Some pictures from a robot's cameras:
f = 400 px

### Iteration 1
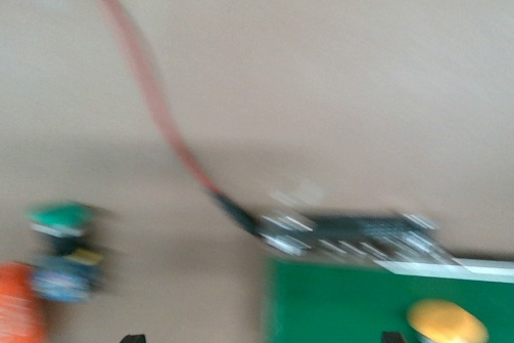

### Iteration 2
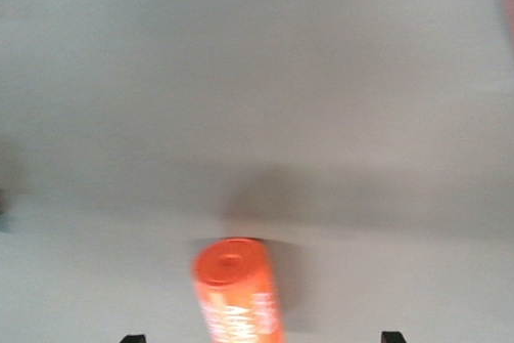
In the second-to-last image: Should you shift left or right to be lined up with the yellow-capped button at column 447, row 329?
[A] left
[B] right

B

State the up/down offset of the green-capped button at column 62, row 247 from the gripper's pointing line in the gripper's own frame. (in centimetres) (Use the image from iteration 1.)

Up: 0.3 cm

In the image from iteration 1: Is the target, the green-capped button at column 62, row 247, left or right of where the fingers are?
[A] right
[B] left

B

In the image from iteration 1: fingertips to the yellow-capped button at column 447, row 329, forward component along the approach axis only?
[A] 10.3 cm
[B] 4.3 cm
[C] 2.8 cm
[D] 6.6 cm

A

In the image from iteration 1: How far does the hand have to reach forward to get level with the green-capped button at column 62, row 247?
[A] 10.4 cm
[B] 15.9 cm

B

